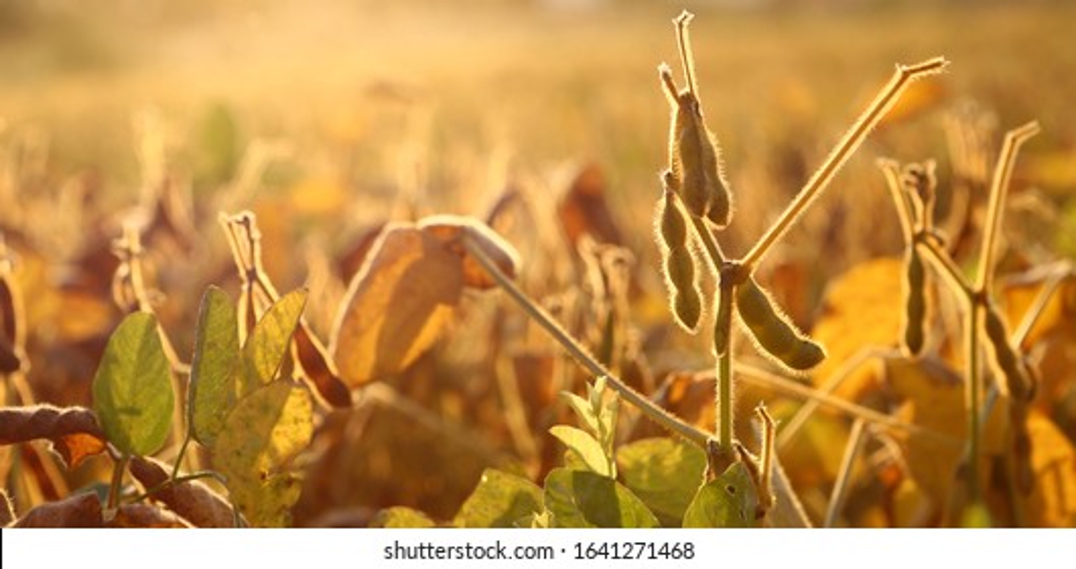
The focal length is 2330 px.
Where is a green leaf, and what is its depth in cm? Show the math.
Position in the image: (214, 366)
Edge pixels: (208, 446), (220, 289)
Span in pixels = √((220 − 208)² + (446 − 289)²) = 157 px
Physical span ≈ 4.9 cm
Depth = focal length × physical span ÷ span in pixels = 2330 × 4.9 ÷ 157 = 72.7 cm
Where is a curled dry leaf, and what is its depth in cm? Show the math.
Position in the image: (411, 293)
Edge pixels: (338, 368), (480, 224)
Span in pixels = √((480 − 338)² + (368 − 224)²) = 202 px
Physical span ≈ 7.4 cm
Depth = focal length × physical span ÷ span in pixels = 2330 × 7.4 ÷ 202 = 85.4 cm
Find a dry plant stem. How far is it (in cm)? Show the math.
Position in the image: (583, 354)
Edge pixels: (463, 246), (705, 450)
Span in pixels = √((705 − 463)² + (450 − 246)²) = 317 px
Physical span ≈ 10.1 cm
Depth = focal length × physical span ÷ span in pixels = 2330 × 10.1 ÷ 317 = 74.2 cm
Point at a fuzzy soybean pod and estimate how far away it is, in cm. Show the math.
Position in the image: (679, 263)
Edge pixels: (666, 183), (691, 332)
Span in pixels = √((691 − 666)² + (332 − 183)²) = 151 px
Physical span ≈ 4.5 cm
Depth = focal length × physical span ÷ span in pixels = 2330 × 4.5 ÷ 151 = 69.4 cm
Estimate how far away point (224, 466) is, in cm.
73.2
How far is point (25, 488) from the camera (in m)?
0.90
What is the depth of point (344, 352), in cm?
84.9
